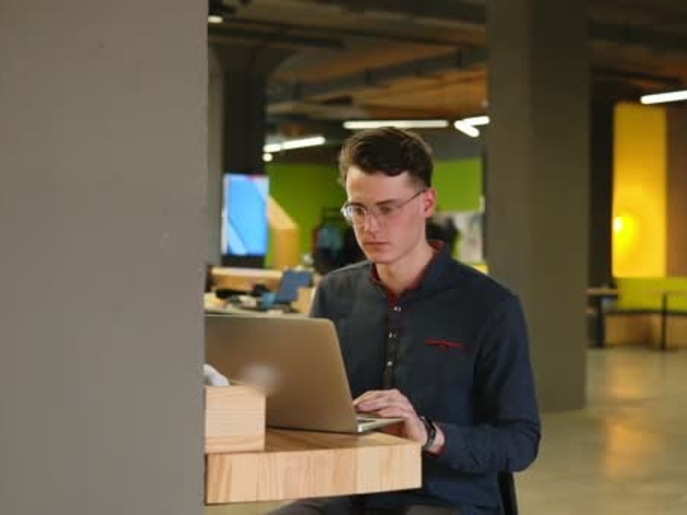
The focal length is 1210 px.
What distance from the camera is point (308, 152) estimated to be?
32289 millimetres

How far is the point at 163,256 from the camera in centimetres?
174

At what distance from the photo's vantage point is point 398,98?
22259 millimetres

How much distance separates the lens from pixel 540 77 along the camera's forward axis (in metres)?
9.97

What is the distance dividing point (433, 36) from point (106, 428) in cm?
1477

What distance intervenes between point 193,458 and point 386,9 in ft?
36.4

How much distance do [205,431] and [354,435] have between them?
35cm

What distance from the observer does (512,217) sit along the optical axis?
33.2ft

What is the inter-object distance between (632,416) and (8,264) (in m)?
8.83

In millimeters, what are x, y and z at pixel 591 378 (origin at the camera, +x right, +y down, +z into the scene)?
(2626, 1285, 12801)

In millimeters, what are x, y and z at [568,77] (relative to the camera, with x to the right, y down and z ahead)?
(1896, -1516, 10174)

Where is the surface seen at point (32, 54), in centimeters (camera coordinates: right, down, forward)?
(-42, -28, 165)

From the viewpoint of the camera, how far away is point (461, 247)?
2550 centimetres

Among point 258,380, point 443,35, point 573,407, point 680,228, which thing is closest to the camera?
point 258,380

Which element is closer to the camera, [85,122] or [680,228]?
[85,122]

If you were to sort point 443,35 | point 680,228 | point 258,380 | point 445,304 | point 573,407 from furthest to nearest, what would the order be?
point 680,228, point 443,35, point 573,407, point 445,304, point 258,380

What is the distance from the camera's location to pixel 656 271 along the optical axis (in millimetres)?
20648

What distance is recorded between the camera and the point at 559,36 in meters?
10.1

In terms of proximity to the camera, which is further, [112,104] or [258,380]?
[258,380]

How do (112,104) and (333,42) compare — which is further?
(333,42)

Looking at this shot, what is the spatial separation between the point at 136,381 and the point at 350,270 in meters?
1.30

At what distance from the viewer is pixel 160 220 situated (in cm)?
174

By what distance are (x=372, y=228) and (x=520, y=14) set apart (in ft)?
25.1
